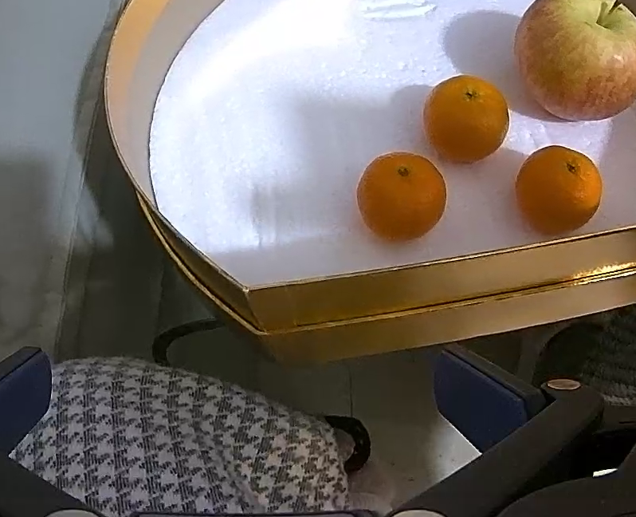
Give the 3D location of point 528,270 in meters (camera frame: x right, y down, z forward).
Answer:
(0.084, 0.006, 0.228)

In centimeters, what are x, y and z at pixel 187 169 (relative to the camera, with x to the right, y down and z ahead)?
(-7.4, -5.0, 33.0)

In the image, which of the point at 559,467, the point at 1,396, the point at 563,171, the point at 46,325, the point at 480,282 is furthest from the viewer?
the point at 46,325

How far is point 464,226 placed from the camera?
0.971 ft

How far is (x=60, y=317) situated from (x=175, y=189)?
10.2 cm

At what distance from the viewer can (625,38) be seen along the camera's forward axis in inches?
10.58

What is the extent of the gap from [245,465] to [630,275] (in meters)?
0.198

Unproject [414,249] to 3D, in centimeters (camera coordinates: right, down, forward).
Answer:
(4.8, -0.4, 29.3)

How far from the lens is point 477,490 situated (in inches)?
2.81

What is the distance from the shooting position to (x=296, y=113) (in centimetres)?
33.9

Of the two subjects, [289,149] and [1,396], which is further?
[289,149]

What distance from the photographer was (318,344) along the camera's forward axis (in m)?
0.261

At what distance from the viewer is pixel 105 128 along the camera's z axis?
374 millimetres

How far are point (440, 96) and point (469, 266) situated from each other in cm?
11.8

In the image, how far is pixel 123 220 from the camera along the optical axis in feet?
1.203

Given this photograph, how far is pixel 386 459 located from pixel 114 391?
15.07 inches

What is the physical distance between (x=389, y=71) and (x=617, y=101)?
14.0 centimetres

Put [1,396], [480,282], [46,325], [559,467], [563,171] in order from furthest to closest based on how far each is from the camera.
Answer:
[46,325] → [563,171] → [480,282] → [1,396] → [559,467]

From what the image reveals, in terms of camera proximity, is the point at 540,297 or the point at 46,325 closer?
the point at 540,297

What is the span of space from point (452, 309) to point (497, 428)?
13.6cm

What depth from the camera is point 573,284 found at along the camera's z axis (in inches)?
9.64

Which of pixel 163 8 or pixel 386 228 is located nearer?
pixel 386 228

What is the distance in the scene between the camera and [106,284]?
34.8 centimetres
